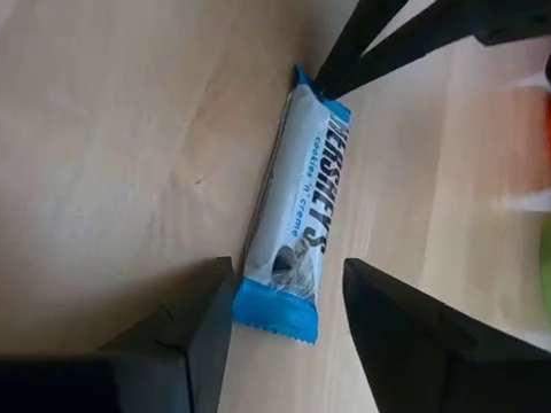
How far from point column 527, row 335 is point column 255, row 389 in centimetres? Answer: 28.4
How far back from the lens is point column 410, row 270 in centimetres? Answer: 18.8
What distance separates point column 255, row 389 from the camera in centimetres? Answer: 11.5
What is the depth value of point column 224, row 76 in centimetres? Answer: 11.6
